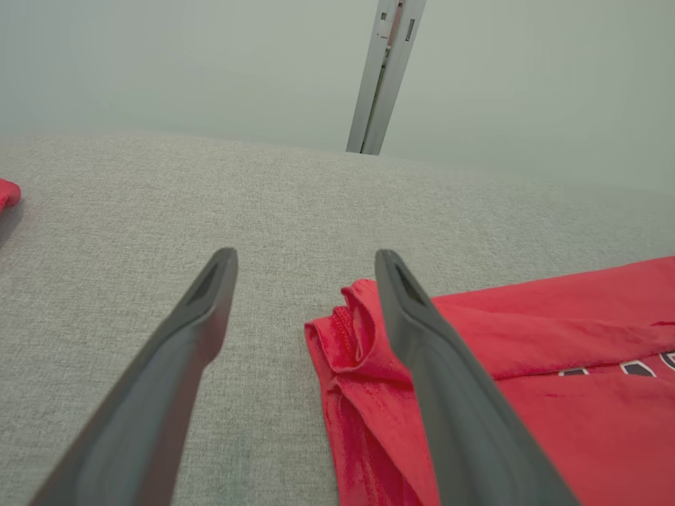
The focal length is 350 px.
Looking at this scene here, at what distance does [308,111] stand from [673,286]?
1.932 ft

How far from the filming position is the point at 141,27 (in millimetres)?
539

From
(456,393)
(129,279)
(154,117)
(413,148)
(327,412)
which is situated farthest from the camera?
(413,148)

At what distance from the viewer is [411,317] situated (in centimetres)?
8.3

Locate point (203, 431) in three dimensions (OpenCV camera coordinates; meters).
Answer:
(-0.062, 0.083, 0.154)

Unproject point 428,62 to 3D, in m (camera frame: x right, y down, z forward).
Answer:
(0.170, -0.358, 0.649)

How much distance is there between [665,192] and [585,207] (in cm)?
72.4

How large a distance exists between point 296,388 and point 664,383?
219 millimetres

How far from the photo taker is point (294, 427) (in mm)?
165

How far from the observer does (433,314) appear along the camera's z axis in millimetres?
84

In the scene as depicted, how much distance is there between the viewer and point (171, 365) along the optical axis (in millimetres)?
66

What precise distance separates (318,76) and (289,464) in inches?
25.41

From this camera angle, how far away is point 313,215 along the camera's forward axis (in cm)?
28.9

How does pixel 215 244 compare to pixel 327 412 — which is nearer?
pixel 327 412

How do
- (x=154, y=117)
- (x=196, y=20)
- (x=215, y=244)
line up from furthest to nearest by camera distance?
1. (x=154, y=117)
2. (x=196, y=20)
3. (x=215, y=244)

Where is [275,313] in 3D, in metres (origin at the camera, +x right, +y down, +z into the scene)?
(-0.038, 0.036, 0.207)

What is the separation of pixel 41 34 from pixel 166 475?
0.80 meters

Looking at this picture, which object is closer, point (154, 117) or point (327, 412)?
point (327, 412)

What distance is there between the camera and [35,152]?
297 mm

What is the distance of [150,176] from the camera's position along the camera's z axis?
11.50 inches

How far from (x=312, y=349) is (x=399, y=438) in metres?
0.06

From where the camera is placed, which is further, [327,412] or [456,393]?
[327,412]

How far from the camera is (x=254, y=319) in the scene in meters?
0.20
